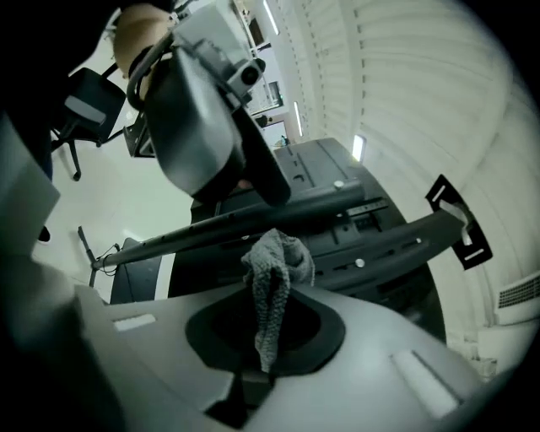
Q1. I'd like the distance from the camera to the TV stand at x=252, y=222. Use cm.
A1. I'd say 20.7 cm.

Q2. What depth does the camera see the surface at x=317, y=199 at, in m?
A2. 0.191 m or so.

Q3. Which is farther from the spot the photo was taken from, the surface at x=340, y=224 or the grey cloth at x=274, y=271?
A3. The farther one is the surface at x=340, y=224.

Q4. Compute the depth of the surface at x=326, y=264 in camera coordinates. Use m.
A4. Roughly 0.170 m.

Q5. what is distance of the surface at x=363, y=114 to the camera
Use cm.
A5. 142.5 cm or so.

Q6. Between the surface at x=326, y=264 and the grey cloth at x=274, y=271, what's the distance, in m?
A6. It comes to 0.123 m.

